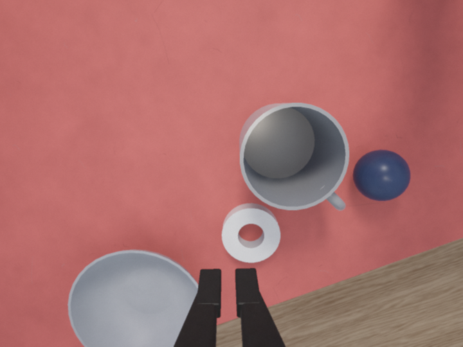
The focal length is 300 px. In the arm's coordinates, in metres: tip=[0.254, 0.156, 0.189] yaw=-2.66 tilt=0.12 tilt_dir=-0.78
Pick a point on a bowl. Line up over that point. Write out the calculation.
Bowl: at (131, 300)
Spot straight below the gripper: (233, 174)
Gap right in the picture ≈ -0.138 m
Gap up in the picture ≈ -0.171 m
Picture right, in the arm's axes = (cos(yaw), sin(yaw)) = (cos(-2.66), sin(-2.66)) = (-0.886, -0.463)
Picture up, in the arm's axes = (-sin(yaw), cos(yaw)) = (0.463, -0.886)
Move = gap right * picture right + gap up * picture up = -0.138 * (-0.886, -0.463) + (-0.171) * (0.463, -0.886) = (0.043, 0.215) m
New position = tip + move = (0.254, 0.156) + (0.043, 0.215) = (0.297, 0.371) m
Distance to move = sqrt(0.043^2 + 0.215^2) = 0.219 m
Lined up before moving (within 0.02 m)? 0.219 >= 0.02, so no
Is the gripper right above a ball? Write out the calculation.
Ball: at (381, 175)
Spot straight below the gripper: (233, 174)
Gap right in the picture ≈ 0.151 m
Gap up in the picture ≈ 0.011 m
Picture right, in the arm's axes = (cos(yaw), sin(yaw)) = (cos(-2.66), sin(-2.66)) = (-0.886, -0.463)
Picture up, in the arm's axes = (-sin(yaw), cos(yaw)) = (0.463, -0.886)
Move = gap right * picture right + gap up * picture up = 0.151 * (-0.886, -0.463) + 0.011 * (0.463, -0.886) = (-0.129, -0.080) m
New position = tip + move = (0.254, 0.156) + (-0.129, -0.080) = (0.125, 0.076) m
Distance to move = sqrt((-0.129)^2 + (-0.080)^2) = 0.152 m
Lined up (within 0.02 m)? 0.152 >= 0.02, so no
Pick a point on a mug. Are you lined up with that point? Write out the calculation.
Mug: at (294, 155)
Spot straight below the gripper: (233, 174)
Gap right in the picture ≈ 0.072 m
Gap up in the picture ≈ 0.023 m
Picture right, in the arm's axes = (cos(yaw), sin(yaw)) = (cos(-2.66), sin(-2.66)) = (-0.886, -0.463)
Picture up, in the arm's axes = (-sin(yaw), cos(yaw)) = (0.463, -0.886)
Move = gap right * picture right + gap up * picture up = 0.072 * (-0.886, -0.463) + 0.023 * (0.463, -0.886) = (-0.053, -0.054) m
New position = tip + move = (0.254, 0.156) + (-0.053, -0.054) = (0.201, 0.102) m
Distance to move = sqrt((-0.053)^2 + (-0.054)^2) = 0.076 m
Lined up (within 0.02 m)? 0.076 >= 0.02, so no
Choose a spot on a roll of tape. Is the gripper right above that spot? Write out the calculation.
Roll of tape: at (256, 246)
Spot straight below the gripper: (233, 174)
Gap right in the picture ≈ 0.028 m
Gap up in the picture ≈ -0.085 m
Picture right, in the arm's axes = (cos(yaw), sin(yaw)) = (cos(-2.66), sin(-2.66)) = (-0.886, -0.463)
Picture up, in the arm's axes = (-sin(yaw), cos(yaw)) = (0.463, -0.886)
Move = gap right * picture right + gap up * picture up = 0.028 * (-0.886, -0.463) + (-0.085) * (0.463, -0.886) = (-0.064, 0.062) m
New position = tip + move = (0.254, 0.156) + (-0.064, 0.062) = (0.190, 0.218) m
Distance to move = sqrt((-0.064)^2 + 0.062^2) = 0.089 m
Lined up (within 0.02 m)? 0.089 >= 0.02, so no
